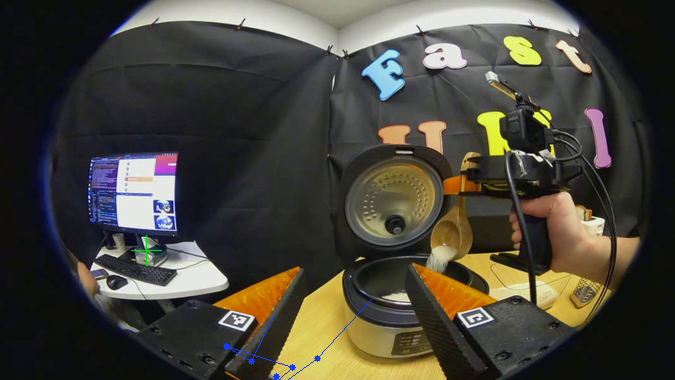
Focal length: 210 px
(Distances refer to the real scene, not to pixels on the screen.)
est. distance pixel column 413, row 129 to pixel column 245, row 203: 80 cm
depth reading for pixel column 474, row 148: 62 cm
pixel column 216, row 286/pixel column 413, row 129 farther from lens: pixel column 413, row 129
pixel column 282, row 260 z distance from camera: 87 cm
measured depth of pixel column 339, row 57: 103 cm
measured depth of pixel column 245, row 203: 79 cm
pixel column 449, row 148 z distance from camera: 69 cm
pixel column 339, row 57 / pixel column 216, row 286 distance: 142 cm
